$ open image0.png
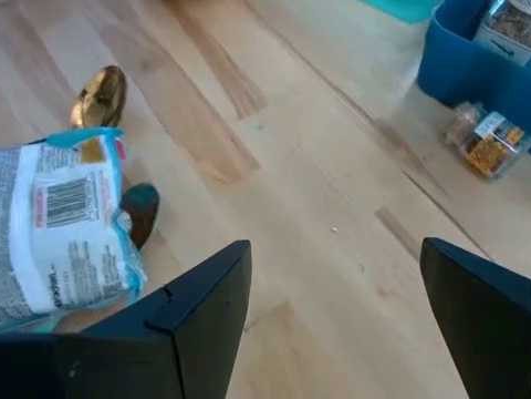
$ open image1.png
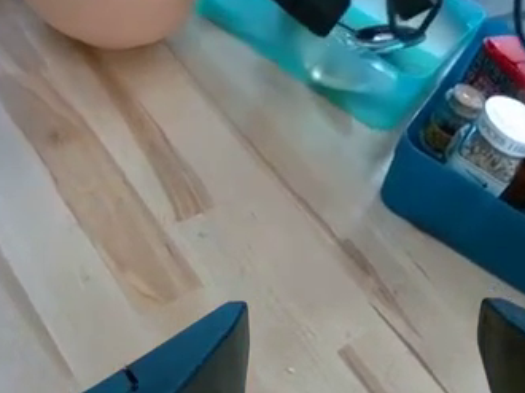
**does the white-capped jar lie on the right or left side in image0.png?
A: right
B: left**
A

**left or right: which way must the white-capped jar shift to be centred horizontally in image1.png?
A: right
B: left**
B

